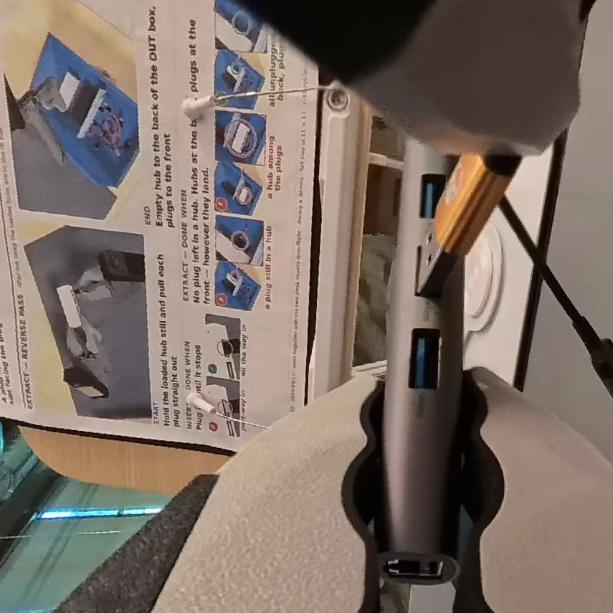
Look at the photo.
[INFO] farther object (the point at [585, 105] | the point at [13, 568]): point at [13, 568]
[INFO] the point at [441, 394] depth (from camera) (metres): 0.101
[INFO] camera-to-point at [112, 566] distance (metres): 0.079
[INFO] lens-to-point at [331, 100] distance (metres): 0.339
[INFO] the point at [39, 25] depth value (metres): 0.400
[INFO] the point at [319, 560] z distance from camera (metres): 0.075
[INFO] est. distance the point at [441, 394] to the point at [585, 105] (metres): 0.299
